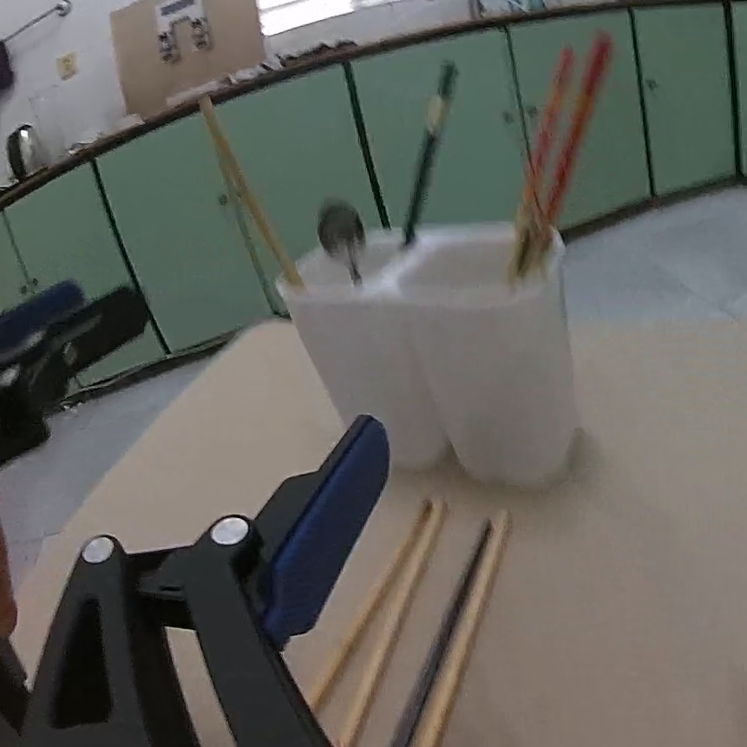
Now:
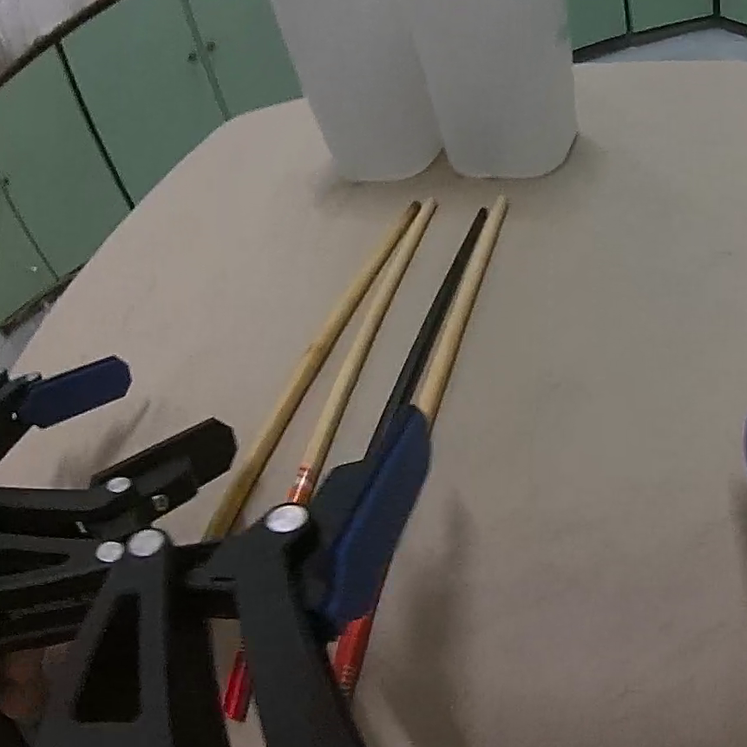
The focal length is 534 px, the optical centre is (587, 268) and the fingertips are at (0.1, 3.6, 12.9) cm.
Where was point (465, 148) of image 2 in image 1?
[471, 457]
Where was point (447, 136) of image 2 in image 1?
[454, 438]
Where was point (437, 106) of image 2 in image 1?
[444, 420]
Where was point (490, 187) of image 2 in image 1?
[495, 494]
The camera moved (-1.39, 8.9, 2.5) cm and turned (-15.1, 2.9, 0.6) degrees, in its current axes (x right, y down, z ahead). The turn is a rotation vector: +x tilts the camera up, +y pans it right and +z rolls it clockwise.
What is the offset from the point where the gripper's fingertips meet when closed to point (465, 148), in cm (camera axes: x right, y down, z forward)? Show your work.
Match in image 1: (471, 457)
Lens distortion: too large to triangulate
Depth by eye ≈ 25.8 cm
Right of the camera ≈ -6.1 cm
Down from the camera ≈ -6.0 cm
From the fingertips = (right, down, depth) − fingertips = (-6.1, -6.0, 25.8) − (0.1, 3.6, 12.9) = (-6.2, -9.6, 12.9) cm
Is that point where the fingertips would close? no
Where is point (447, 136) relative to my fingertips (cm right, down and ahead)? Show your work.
Match in image 1: (454, 438)
Lens distortion: too large to triangulate
Depth by eye ≈ 25.8 cm
Right of the camera ≈ -7.1 cm
Down from the camera ≈ -6.7 cm
From the fingertips = (right, down, depth) − fingertips = (-7.1, -6.7, 25.8) − (0.1, 3.6, 12.9) = (-7.2, -10.3, 12.9) cm
Is that point where the fingertips would close? no
